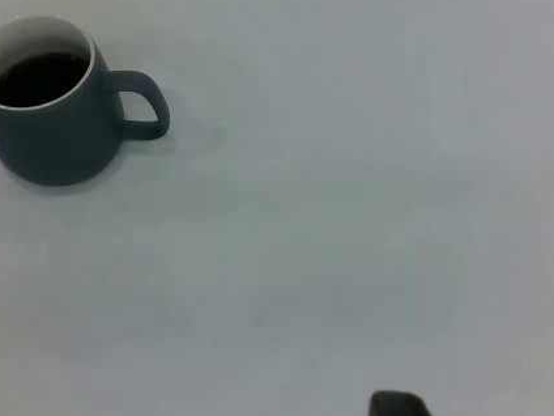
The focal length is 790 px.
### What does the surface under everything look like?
It is a smooth, plain, pale grey or whitish surface, like a tabletop.

### Give me the range from the camera to point (337, 368). Measure in centimetres. No need to be exact.
50cm

### What distance is point (375, 304) from the camera at? Measure in centimetres. No need to be exact.
52cm

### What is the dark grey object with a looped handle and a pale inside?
It is a mug with dark liquid in it.

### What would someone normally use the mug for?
Drinking hot beverages

### Is point (309, 301) farther from the camera than point (464, 85)? Yes or no?
No

### Estimate depth: the cup at pixel (48, 119). Measure in centimetres. No need to be exact.
50cm

